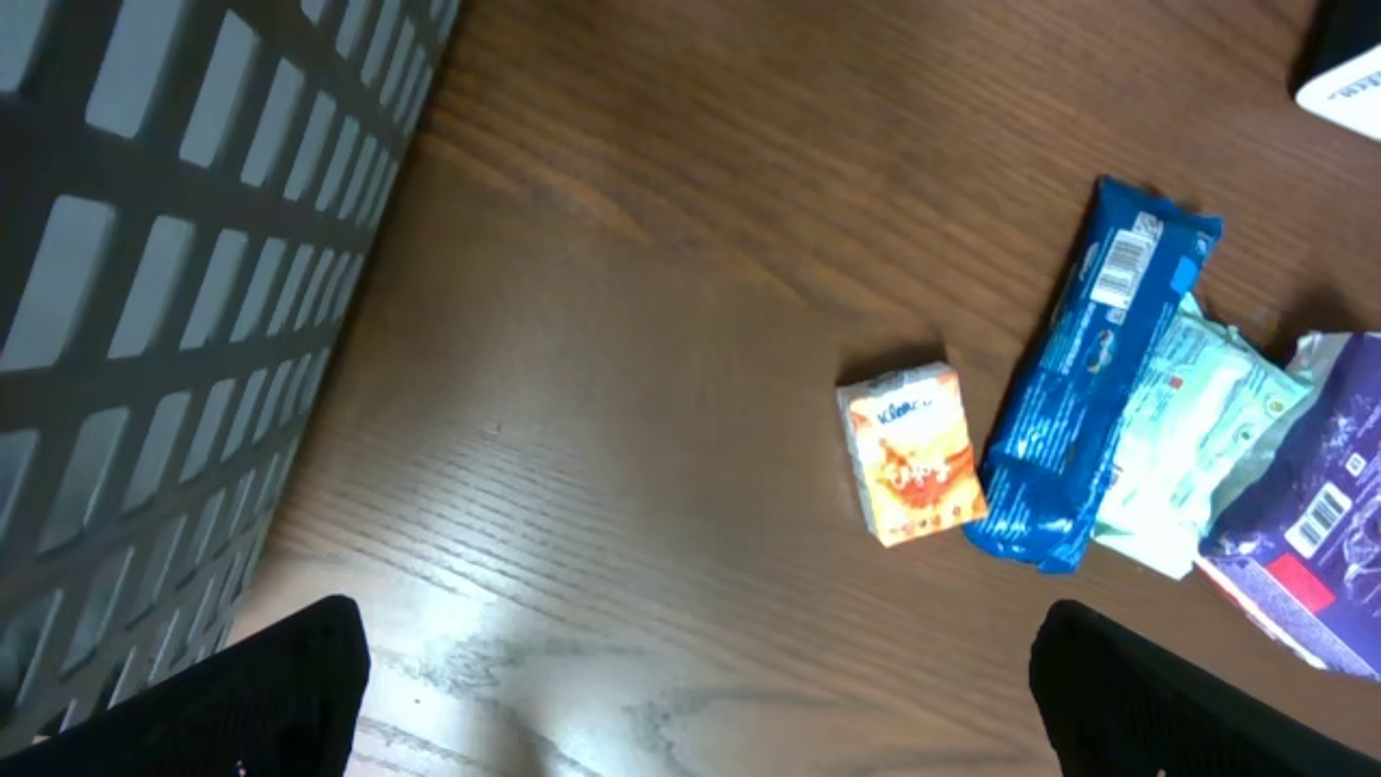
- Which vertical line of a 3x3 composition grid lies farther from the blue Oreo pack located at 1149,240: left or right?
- left
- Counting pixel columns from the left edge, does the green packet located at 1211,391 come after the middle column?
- yes
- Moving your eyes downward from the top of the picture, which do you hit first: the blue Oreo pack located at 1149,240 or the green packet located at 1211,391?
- the blue Oreo pack
